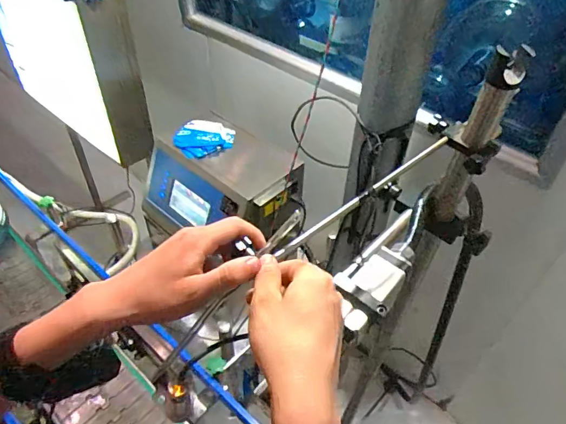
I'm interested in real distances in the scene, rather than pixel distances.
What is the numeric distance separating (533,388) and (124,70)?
148.7cm

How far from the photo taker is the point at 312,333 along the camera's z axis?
29.3 centimetres

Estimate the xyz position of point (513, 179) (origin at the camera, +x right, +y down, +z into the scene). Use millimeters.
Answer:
(507, -71, 936)

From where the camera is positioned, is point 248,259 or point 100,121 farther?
point 100,121

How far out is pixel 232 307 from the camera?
1.225 metres

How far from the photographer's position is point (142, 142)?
1.366 m

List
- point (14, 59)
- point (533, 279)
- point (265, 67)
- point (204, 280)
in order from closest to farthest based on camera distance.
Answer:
point (204, 280)
point (533, 279)
point (265, 67)
point (14, 59)

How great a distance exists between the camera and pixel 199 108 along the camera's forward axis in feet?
5.777

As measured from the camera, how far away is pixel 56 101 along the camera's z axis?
5.811 ft

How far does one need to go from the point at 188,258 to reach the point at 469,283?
1.028 meters

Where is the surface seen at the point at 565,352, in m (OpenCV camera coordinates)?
(0.717, 0.357, 1.082)

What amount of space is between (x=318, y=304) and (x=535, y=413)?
1283 millimetres

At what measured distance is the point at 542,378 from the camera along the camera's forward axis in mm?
1169

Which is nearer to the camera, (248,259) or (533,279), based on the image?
(248,259)

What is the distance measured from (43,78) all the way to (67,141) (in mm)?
666

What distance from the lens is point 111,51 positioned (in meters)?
1.182

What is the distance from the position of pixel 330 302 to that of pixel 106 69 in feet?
3.873

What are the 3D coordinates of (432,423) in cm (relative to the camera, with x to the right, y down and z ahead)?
(51.8, 73.3, 147.3)

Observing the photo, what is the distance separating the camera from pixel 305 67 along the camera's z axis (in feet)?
3.984

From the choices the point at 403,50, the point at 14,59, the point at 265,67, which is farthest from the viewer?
the point at 14,59

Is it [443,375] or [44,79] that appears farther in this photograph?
[44,79]

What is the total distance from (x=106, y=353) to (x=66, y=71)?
47.55 inches

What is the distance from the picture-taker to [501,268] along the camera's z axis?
1.077 m
